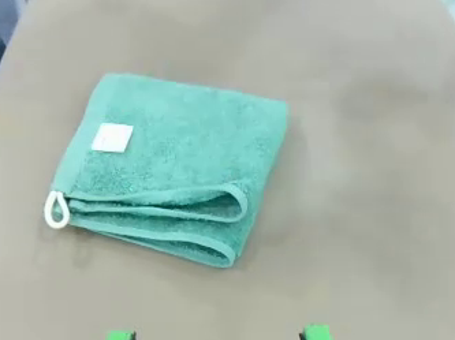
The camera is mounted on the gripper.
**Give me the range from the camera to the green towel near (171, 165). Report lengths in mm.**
436 millimeters

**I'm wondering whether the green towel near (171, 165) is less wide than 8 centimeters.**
no

